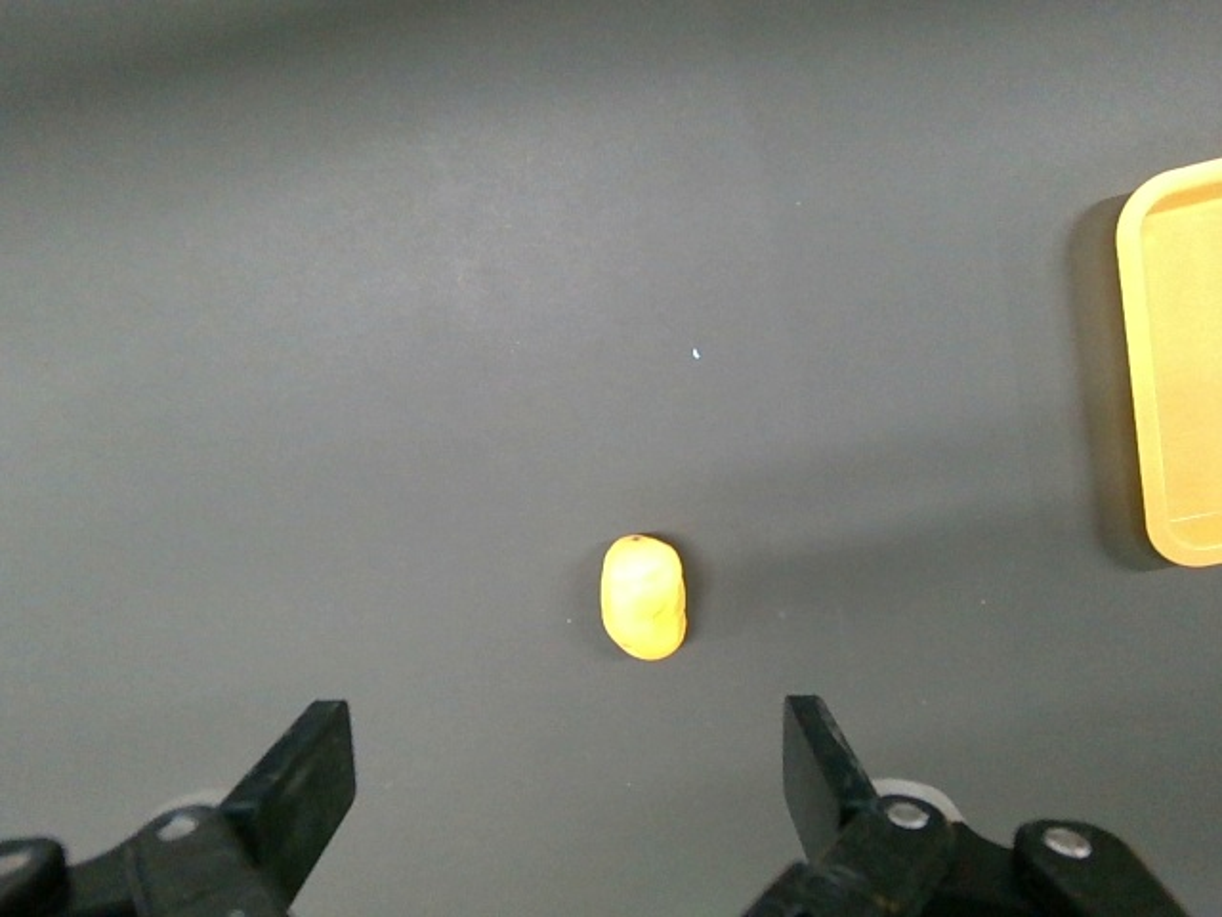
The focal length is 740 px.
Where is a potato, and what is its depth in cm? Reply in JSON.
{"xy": [644, 597], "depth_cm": 51.1}
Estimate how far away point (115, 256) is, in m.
0.526
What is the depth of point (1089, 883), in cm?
9.0
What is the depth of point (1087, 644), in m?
0.549
